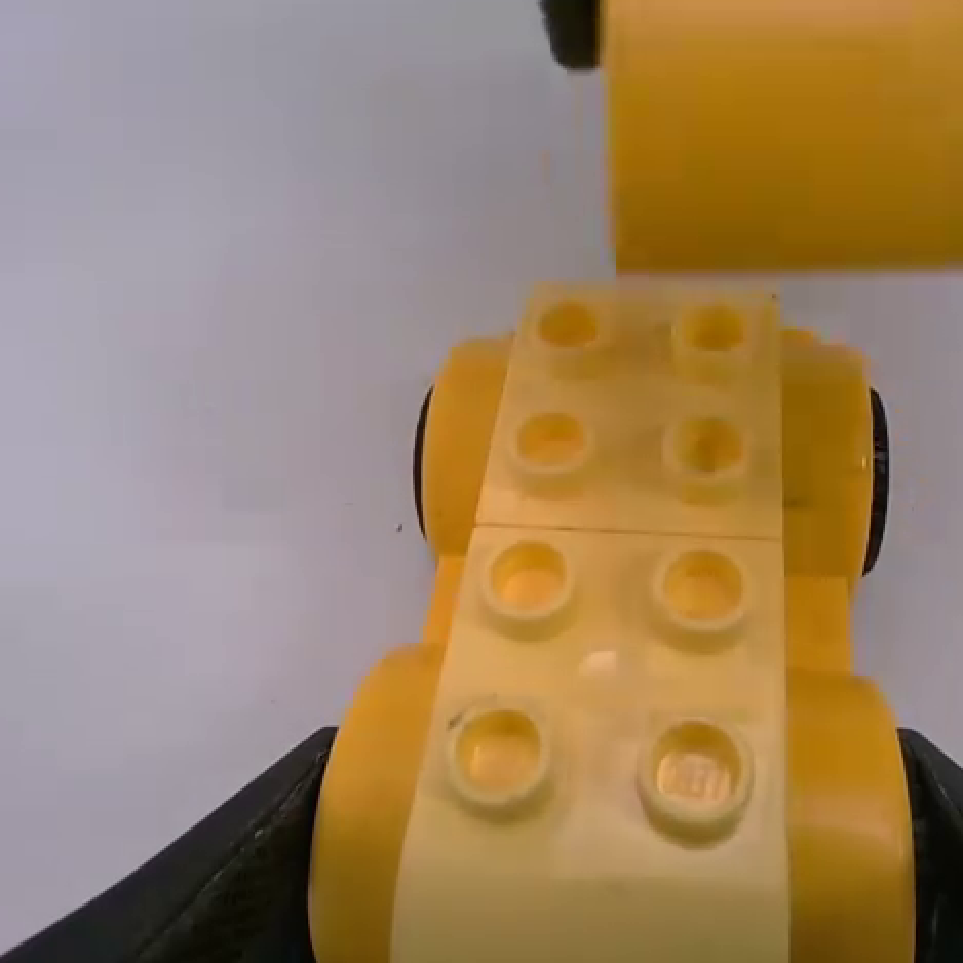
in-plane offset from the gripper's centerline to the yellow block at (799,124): 0.01 metres to the right, then 0.07 metres up.
